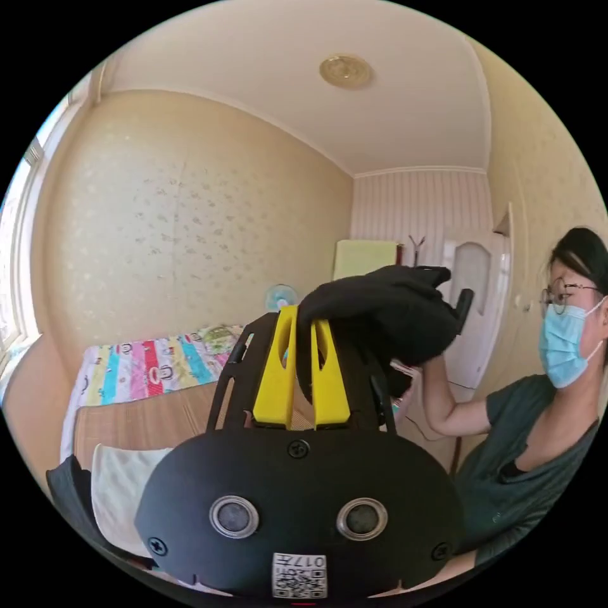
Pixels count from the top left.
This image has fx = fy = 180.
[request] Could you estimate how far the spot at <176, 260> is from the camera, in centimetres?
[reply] about 181cm
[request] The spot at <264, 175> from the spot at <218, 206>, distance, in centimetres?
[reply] about 88cm
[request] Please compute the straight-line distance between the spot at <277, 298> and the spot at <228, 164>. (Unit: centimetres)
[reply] about 206cm
